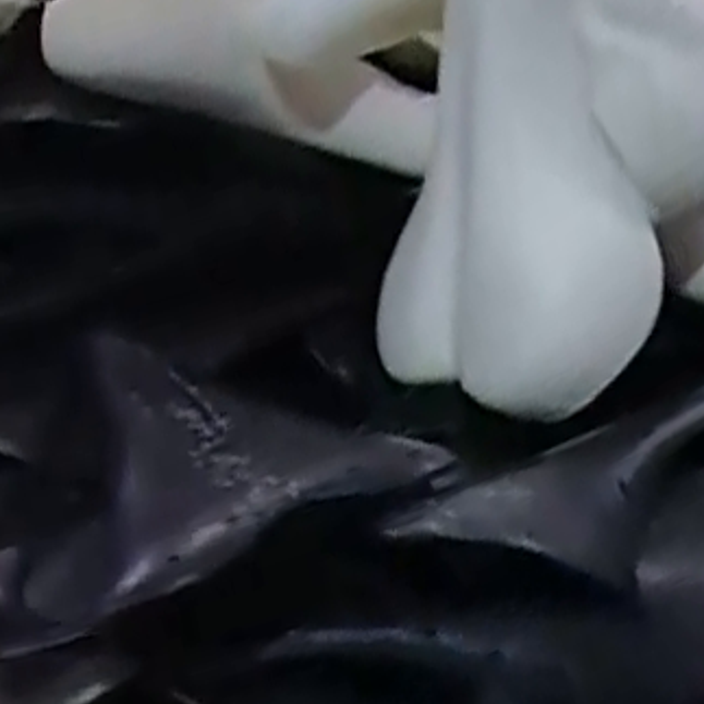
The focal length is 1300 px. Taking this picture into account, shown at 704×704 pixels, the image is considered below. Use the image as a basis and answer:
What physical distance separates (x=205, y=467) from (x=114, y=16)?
243mm

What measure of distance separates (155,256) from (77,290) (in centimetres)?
4.5

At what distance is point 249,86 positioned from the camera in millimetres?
679

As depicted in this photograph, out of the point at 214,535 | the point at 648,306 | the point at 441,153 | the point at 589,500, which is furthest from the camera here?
the point at 441,153

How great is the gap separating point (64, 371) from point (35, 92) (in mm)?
146

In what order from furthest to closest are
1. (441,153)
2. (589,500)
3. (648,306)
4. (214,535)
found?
1. (441,153)
2. (648,306)
3. (589,500)
4. (214,535)

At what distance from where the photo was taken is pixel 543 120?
0.584 m

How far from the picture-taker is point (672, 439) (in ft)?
1.875

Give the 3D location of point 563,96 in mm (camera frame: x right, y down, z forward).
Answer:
(92, -112, 586)

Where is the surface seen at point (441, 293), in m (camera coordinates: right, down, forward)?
(0.042, -0.028, 0.627)

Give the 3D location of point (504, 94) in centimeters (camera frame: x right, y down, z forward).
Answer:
(6.7, -11.4, 59.0)

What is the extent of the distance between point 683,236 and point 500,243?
108 mm

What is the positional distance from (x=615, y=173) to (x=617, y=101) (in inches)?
1.22

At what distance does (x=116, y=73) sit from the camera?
64.0 cm

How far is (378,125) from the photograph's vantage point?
67.8 centimetres

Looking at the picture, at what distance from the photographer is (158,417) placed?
55.3 cm

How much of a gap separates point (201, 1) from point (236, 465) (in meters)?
0.243

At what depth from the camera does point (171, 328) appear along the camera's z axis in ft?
2.183

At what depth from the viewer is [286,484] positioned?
1.562 ft

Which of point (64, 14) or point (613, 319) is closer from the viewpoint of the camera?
point (613, 319)

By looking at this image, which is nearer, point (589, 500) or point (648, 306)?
point (589, 500)

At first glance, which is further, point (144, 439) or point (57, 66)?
point (57, 66)

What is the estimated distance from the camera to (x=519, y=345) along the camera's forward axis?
57.2 cm
